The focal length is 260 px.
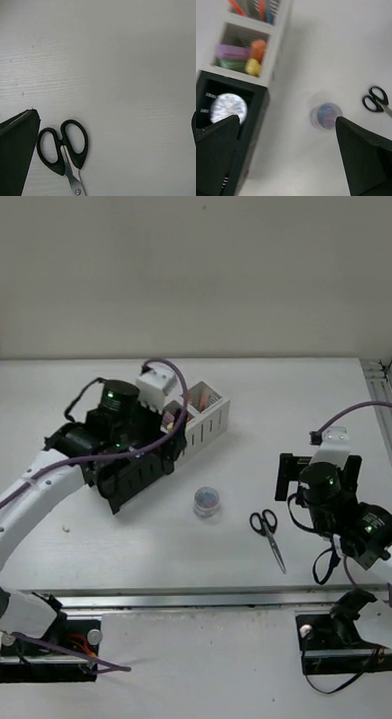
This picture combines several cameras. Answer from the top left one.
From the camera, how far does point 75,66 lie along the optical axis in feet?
1.158

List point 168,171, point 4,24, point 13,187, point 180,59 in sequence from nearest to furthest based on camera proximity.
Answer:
1. point 13,187
2. point 168,171
3. point 180,59
4. point 4,24

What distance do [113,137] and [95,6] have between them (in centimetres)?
18.6

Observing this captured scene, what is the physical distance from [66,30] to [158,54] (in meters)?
0.132

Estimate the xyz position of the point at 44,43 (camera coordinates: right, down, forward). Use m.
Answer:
(-0.074, -0.075, 0.361)

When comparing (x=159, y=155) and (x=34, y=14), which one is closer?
(x=159, y=155)

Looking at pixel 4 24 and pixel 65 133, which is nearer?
pixel 65 133

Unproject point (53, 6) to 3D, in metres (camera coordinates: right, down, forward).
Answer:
(-0.065, -0.133, 0.371)

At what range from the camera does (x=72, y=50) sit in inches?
14.08

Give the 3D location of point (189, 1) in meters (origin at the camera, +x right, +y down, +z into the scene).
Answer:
(0.133, -0.141, 0.363)

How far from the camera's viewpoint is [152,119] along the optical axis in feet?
1.098

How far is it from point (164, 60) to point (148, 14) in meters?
0.072

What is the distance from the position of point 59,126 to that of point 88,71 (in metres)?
0.082

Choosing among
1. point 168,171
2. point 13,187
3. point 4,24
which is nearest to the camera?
point 13,187

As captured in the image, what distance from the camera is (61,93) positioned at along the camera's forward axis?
1.139ft

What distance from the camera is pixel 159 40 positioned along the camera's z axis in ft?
1.161

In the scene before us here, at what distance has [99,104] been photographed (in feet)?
1.122

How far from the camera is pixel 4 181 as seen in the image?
112mm

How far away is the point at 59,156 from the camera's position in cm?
32.7

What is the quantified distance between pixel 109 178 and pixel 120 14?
0.221 metres

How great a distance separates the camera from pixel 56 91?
1.142 ft

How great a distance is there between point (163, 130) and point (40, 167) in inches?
6.31

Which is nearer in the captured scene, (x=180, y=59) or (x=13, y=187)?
(x=13, y=187)
